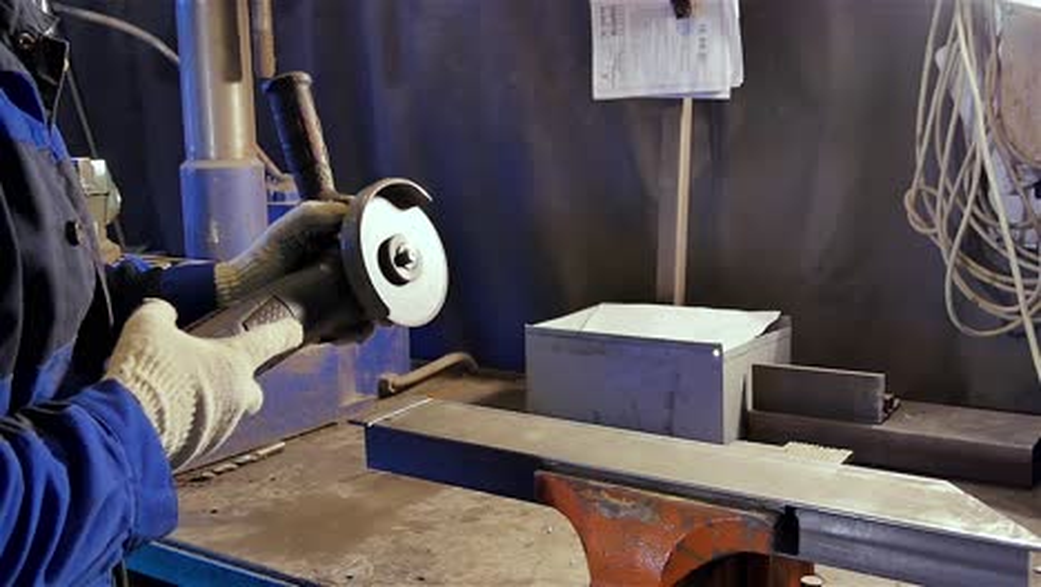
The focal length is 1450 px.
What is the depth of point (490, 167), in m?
2.162
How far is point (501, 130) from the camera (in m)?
2.140
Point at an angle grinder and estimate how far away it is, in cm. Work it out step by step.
Pixel: (361, 256)
Opposite edges: (305, 74), (363, 339)
Size in pixels = √((363 - 305)² + (339 - 74)²) = 271 px
Physical size ≈ 24.5 cm
Depth = focal length × physical size / size in pixels = 1450 × 24.5 / 271 = 131.1 cm
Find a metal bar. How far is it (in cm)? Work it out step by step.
Pixel: (677, 219)
Opposite edges: (668, 303), (688, 98)
Size in pixels = √((688 - 668)² + (303 - 98)²) = 206 px
Physical size ≈ 27.3 cm
Depth = focal length × physical size / size in pixels = 1450 × 27.3 / 206 = 192.2 cm
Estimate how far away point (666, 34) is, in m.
1.873
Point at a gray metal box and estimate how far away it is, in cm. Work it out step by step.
Pixel: (646, 379)
Opposite edges: (528, 372), (788, 361)
Size in pixels = √((788 - 528)² + (372 - 361)²) = 260 px
Physical size ≈ 30.3 cm
Depth = focal length × physical size / size in pixels = 1450 × 30.3 / 260 = 169.0 cm
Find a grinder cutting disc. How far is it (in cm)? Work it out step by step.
Pixel: (394, 254)
Opposite edges: (379, 183), (410, 325)
Size in pixels = √((410 - 379)² + (325 - 183)²) = 145 px
Physical size ≈ 13.2 cm
Depth = focal length × physical size / size in pixels = 1450 × 13.2 / 145 = 132.0 cm
